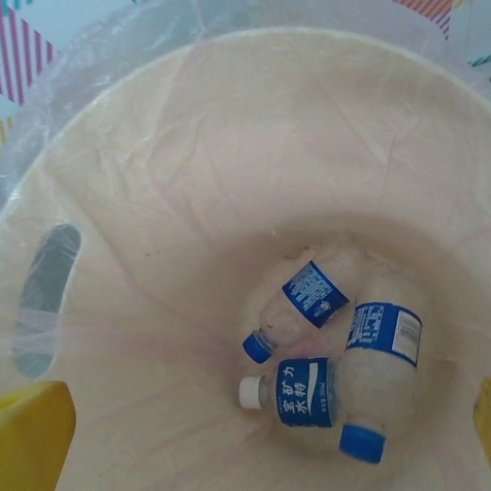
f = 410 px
Compared with the jaws, the blue-labelled bottle at (327, 283) is off to the right.
The approach depth from the fingertips to the blue-labelled bottle at (327, 283) is about 0.232 metres.
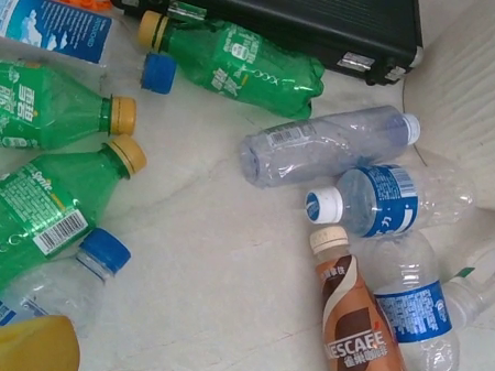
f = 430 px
Compared with the jaws, the green bottle at (46, 204) is off to the left.
The approach depth from the fingertips to the green bottle at (46, 204) is about 0.162 metres.
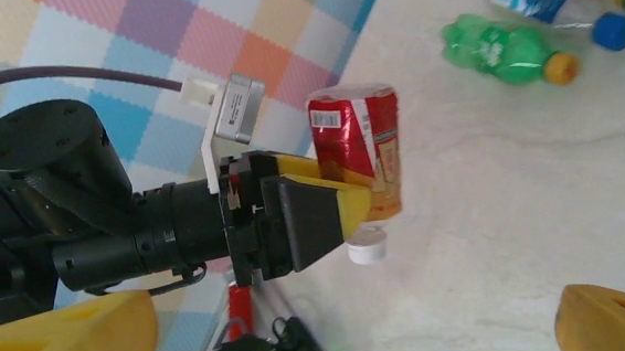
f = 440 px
Compared with the jaws, the yellow cap at (563, 66) is off to the right.
The approach depth from the fingertips to the blue-capped bottle at (560, 3) is about 0.355 metres.
